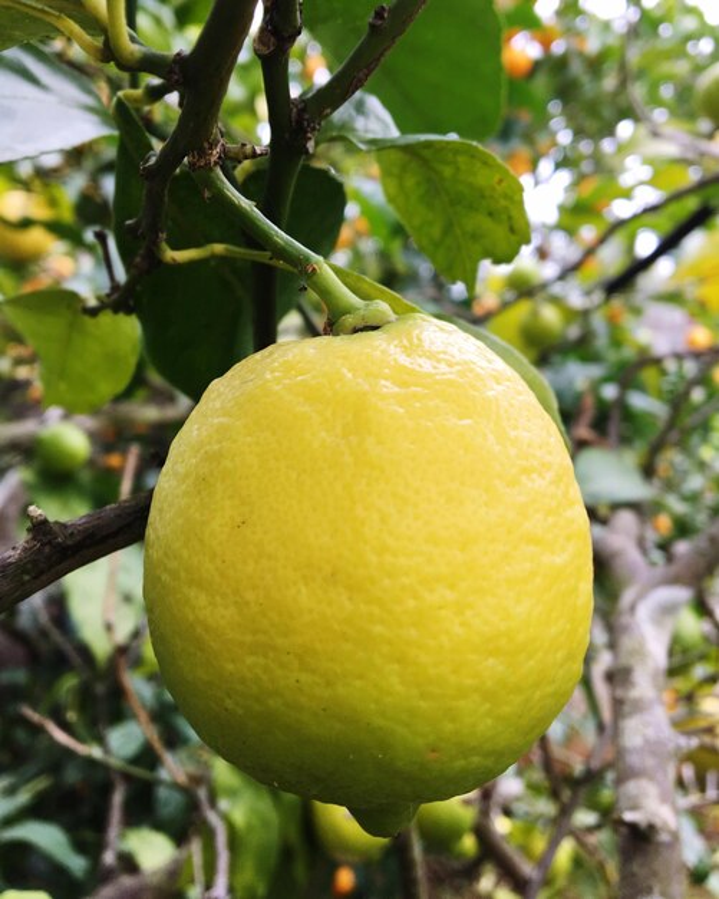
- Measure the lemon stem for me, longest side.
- 4.5 centimetres
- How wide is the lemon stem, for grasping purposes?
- 0.5 centimetres
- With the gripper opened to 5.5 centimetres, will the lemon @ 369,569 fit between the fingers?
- no
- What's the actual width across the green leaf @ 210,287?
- 5.1 centimetres
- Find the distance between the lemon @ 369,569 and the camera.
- 21.5 centimetres
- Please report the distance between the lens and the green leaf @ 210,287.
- 28.2 centimetres
